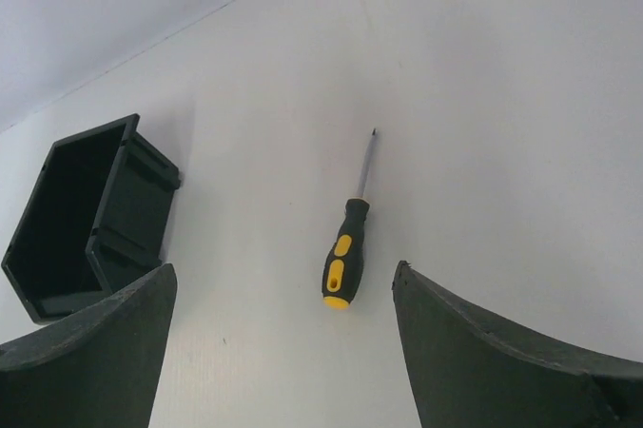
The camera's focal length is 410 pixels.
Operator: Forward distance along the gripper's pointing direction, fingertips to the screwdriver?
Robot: 74 mm
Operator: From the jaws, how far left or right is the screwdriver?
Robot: right: 39 mm
